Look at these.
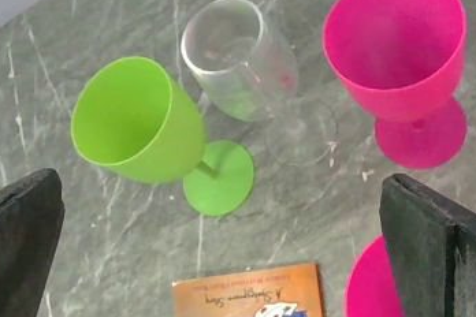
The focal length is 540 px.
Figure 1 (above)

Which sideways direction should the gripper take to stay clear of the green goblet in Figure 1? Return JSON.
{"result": "right"}
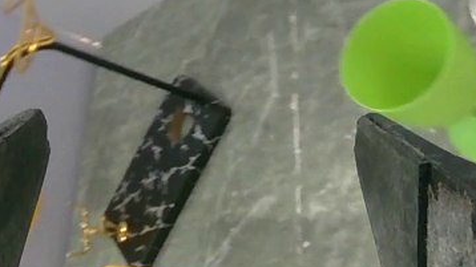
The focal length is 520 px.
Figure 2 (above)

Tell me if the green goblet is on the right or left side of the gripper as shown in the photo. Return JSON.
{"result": "right"}
